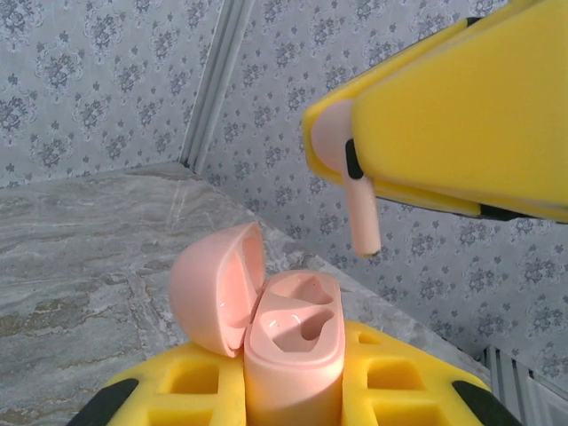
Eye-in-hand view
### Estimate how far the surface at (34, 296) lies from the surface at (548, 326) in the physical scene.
0.746 metres.

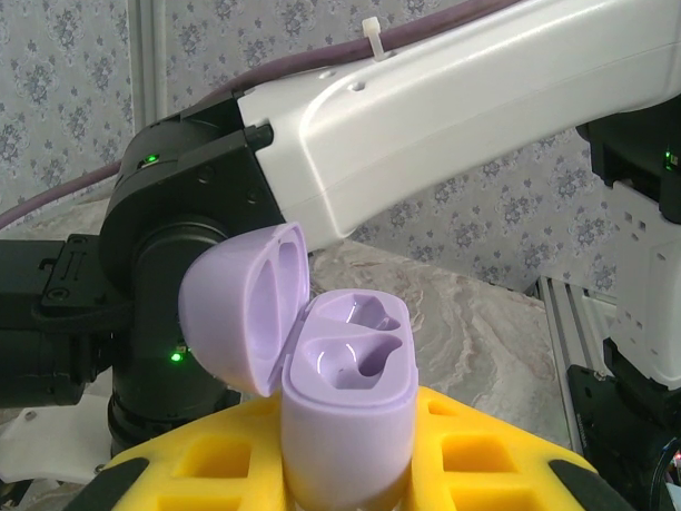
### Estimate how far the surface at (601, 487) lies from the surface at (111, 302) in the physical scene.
0.165 metres.

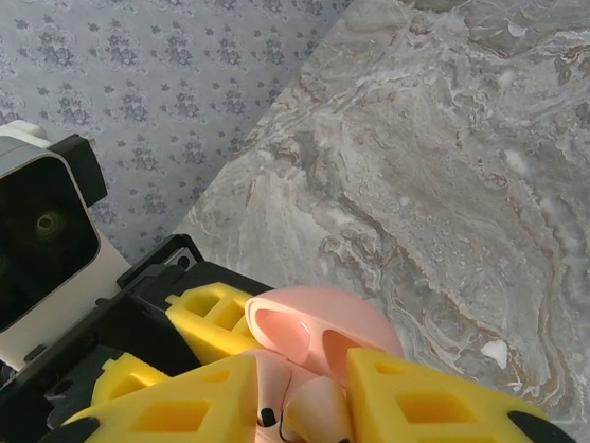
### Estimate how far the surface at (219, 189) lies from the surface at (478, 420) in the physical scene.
0.653 metres.

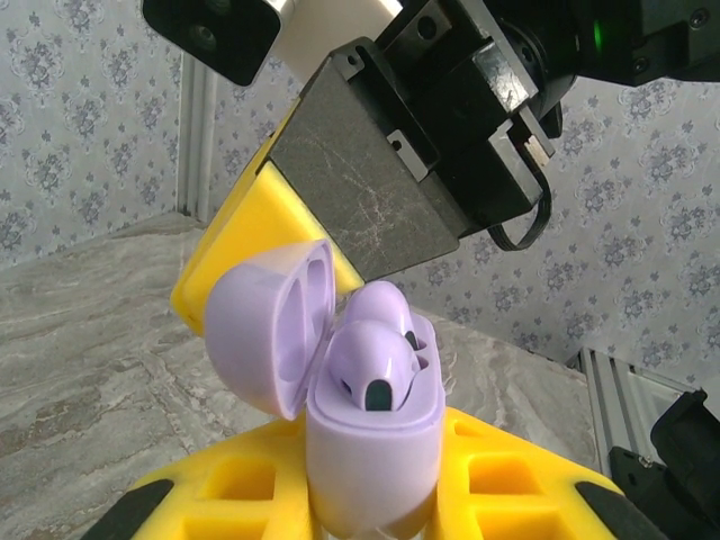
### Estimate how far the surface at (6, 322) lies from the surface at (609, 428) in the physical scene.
0.690 metres.

